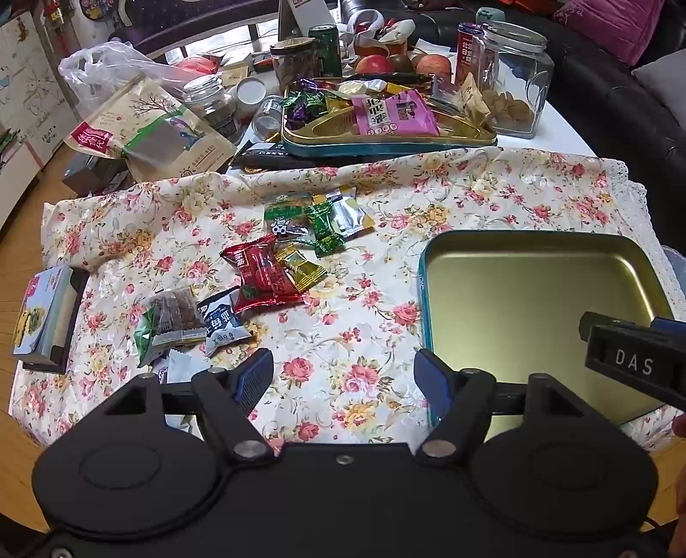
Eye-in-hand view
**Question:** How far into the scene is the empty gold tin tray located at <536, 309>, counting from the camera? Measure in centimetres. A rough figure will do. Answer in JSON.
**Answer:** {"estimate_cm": 28}

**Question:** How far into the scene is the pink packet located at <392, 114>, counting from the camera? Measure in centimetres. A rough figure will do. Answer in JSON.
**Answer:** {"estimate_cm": 38}

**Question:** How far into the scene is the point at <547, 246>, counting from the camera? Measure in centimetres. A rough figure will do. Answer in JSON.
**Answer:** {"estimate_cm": 31}

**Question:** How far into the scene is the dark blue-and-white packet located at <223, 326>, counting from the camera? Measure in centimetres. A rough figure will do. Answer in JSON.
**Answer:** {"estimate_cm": 27}

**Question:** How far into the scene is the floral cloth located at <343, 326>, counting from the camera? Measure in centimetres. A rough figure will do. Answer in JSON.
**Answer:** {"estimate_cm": 29}

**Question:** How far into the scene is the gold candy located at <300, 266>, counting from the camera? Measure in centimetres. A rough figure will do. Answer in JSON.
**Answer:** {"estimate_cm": 31}

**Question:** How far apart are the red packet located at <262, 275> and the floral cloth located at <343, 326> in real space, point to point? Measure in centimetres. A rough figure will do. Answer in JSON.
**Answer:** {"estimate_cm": 9}

